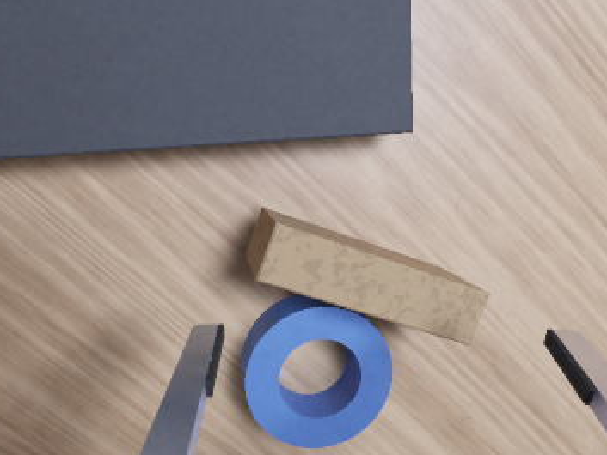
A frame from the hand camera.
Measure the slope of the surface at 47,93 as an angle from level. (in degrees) 0
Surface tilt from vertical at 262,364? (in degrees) 90
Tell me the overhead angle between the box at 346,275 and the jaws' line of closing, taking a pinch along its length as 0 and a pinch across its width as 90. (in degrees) 19
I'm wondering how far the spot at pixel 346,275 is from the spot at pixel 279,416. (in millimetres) 66
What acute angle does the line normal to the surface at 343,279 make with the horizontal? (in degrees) 90
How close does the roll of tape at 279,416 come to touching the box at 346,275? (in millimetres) 5
